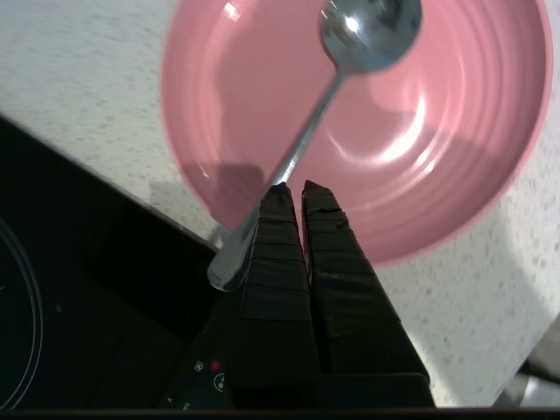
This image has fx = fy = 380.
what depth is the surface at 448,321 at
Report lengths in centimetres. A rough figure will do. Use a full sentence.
The camera sees the surface at 448,321 at a depth of 23 centimetres.

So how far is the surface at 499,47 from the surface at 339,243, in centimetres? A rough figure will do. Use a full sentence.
Between the surface at 499,47 and the surface at 339,243, the distance is 16 centimetres.

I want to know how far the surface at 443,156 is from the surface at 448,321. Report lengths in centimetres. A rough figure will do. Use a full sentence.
Between the surface at 443,156 and the surface at 448,321, the distance is 10 centimetres.

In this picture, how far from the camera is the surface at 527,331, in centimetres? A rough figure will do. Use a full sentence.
Measured from the camera, the surface at 527,331 is 22 centimetres away.

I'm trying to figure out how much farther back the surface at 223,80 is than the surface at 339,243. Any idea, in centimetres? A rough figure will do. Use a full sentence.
The distance from the camera to the surface at 223,80 minus the distance to the surface at 339,243 comes out to 12 centimetres.

